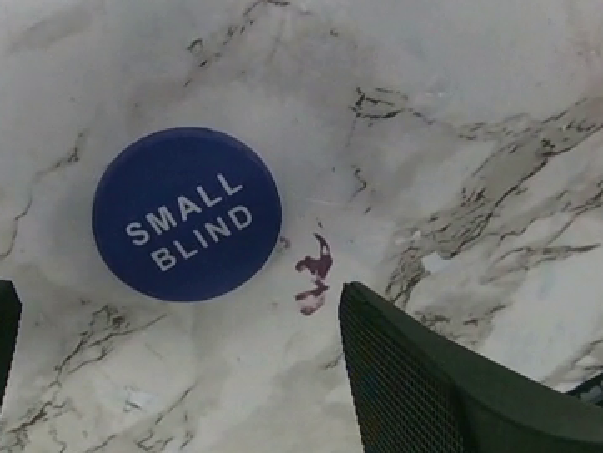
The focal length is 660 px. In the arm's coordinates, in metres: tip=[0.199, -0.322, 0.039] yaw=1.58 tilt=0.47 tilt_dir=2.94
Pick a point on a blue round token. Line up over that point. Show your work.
Blue round token: pixel (189, 210)
Where the gripper would land: (171, 253)
Gap right in the image: about 0.005 m
Gap up in the image: about 0.012 m
Image right, in the arm's axes = (cos(yaw), sin(yaw)) = (cos(1.58), sin(1.58)) = (-0.009, 1.000)
Image up, in the arm's axes = (-sin(yaw), cos(yaw)) = (-1.000, -0.009)
Move = gap right * image right + gap up * image up = 0.005 * (-0.009, 1.000) + 0.012 * (-1.000, -0.009) = (-0.012, 0.005) m
New position = tip + move = (0.199, -0.322) + (-0.012, 0.005) = (0.187, -0.317) m
Distance to move = sqrt((-0.012)^2 + 0.005^2) = 0.013 m
Lined up to begin with (within 0.02 m)? 0.013 < 0.02, so yes
